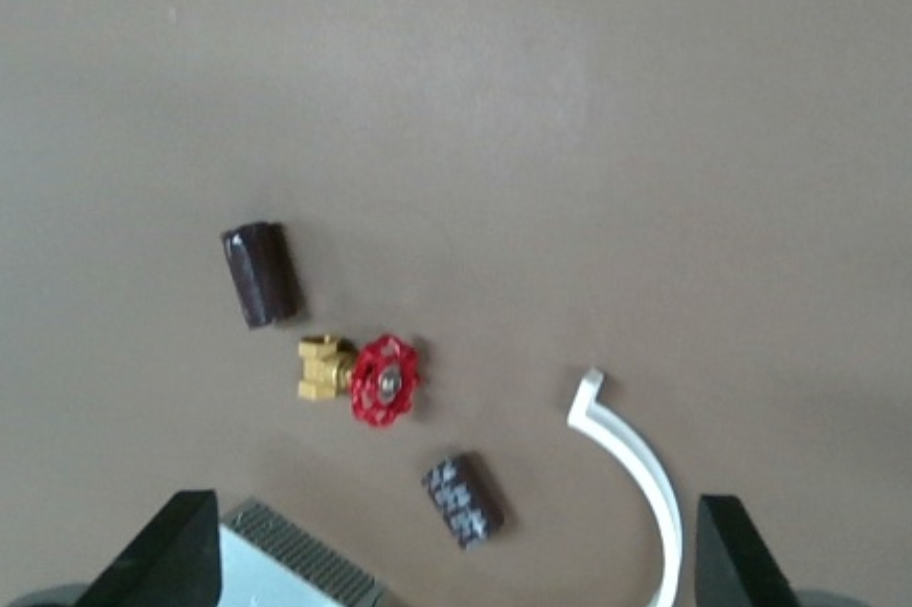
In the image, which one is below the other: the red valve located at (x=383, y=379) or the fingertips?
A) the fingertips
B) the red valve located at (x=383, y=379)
A) the fingertips

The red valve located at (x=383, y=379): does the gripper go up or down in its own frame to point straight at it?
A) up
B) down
B) down

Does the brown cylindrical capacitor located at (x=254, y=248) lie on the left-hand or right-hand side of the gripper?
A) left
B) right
A) left

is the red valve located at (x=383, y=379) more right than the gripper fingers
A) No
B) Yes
A) No

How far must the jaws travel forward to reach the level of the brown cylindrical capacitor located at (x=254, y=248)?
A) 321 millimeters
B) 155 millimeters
A) 321 millimeters

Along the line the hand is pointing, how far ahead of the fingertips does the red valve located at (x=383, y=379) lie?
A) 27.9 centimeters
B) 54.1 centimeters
A) 27.9 centimeters

